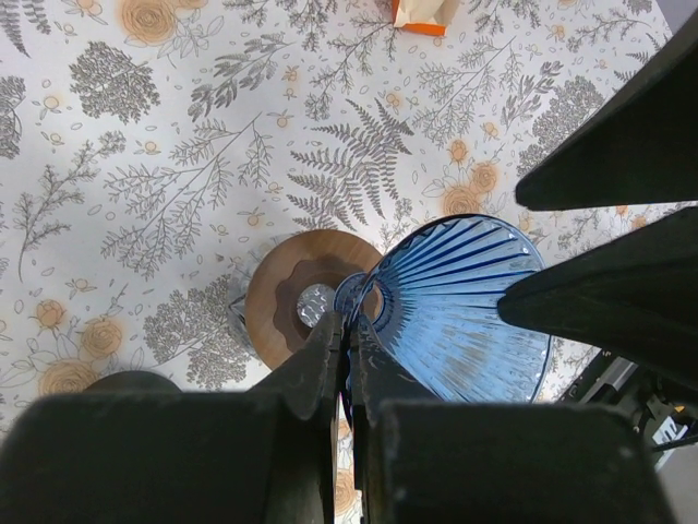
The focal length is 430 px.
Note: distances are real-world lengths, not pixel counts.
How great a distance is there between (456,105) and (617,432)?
430 mm

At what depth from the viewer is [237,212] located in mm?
353

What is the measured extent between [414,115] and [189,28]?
20.7 centimetres

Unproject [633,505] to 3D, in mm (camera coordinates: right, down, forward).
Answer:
(19, 16, 29)

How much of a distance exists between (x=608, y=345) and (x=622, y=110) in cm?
7.3

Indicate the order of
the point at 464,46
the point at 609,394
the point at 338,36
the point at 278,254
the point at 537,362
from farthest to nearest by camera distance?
the point at 609,394 > the point at 464,46 > the point at 338,36 > the point at 278,254 > the point at 537,362

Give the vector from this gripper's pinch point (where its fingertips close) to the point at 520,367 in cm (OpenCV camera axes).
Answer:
(7.2, 2.2, 2.5)

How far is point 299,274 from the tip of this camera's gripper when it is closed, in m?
0.12

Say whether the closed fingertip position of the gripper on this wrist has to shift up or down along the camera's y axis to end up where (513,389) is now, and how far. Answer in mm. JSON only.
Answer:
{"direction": "down", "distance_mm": 31}

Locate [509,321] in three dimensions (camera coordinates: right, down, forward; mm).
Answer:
(52, 18, 138)

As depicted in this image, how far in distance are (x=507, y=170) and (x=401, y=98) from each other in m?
0.13

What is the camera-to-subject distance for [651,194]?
0.15m

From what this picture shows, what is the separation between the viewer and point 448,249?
0.17 meters

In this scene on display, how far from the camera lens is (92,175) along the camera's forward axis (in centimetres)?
31.9

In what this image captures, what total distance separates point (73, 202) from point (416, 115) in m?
0.30

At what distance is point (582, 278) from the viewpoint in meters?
0.11

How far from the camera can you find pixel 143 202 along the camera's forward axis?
1.084ft

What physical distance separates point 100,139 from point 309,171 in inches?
6.41

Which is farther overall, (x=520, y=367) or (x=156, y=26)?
(x=156, y=26)

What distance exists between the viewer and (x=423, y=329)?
0.19m

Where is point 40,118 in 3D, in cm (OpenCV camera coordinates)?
(-22.7, -10.8, 30.8)

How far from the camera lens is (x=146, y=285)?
1.088 ft

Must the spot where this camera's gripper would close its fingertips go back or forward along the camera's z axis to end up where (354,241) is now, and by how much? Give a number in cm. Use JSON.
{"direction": "forward", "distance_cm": 12.2}

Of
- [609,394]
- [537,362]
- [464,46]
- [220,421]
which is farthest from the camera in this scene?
[609,394]

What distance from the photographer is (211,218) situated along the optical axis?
1.136 feet

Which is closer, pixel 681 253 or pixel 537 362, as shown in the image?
pixel 681 253

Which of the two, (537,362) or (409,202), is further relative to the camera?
(409,202)
